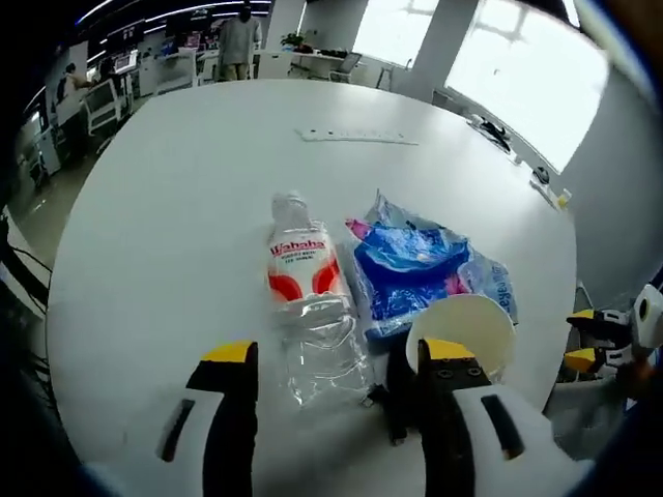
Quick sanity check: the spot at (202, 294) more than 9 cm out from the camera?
yes

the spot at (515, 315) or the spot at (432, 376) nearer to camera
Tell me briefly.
Going with the spot at (432, 376).

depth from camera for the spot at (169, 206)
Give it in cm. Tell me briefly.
The camera is 19.7 cm from the spot at (169, 206).

